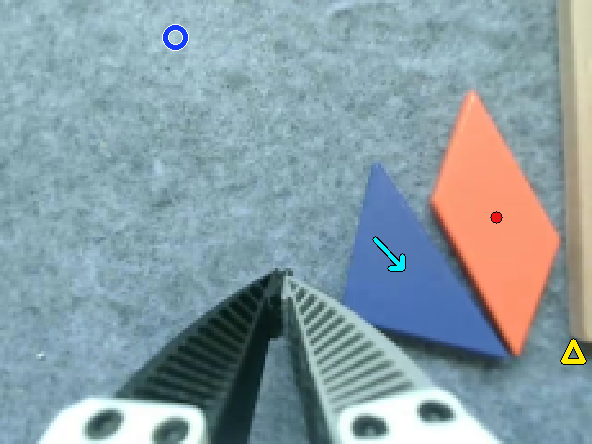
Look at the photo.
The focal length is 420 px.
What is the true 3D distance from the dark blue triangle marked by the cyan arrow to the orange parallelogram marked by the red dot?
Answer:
about 2.9 cm
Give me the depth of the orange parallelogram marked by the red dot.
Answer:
about 11.5 cm
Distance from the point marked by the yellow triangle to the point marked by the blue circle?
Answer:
about 15.6 cm
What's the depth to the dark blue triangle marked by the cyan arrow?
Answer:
about 11.7 cm
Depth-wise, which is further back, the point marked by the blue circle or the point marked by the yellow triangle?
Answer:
the point marked by the blue circle
